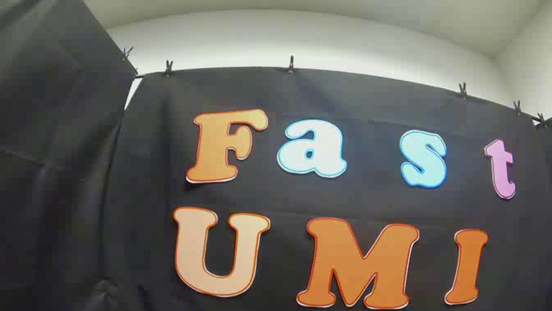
Measured in 3D, the distance from the point at (x=250, y=101) to the point at (x=413, y=181) is 71.4 cm.
In this image, the depth of the point at (x=281, y=189) is roughly 82.1 cm.
The image puts the point at (x=194, y=107) at a depth of 110.1 cm.
Between the point at (x=398, y=308) and the point at (x=250, y=101), the nearer to the camera turns out to be the point at (x=398, y=308).
Between the point at (x=194, y=107) and the point at (x=281, y=189), the distance is 59.3 cm.
The point at (x=183, y=86) sits 121.0 cm from the camera.
Relative to the camera, the point at (x=268, y=302) sits at a depth of 65.2 cm.
The vector from the point at (x=398, y=308) to the point at (x=183, y=86) has a length of 136.2 cm.
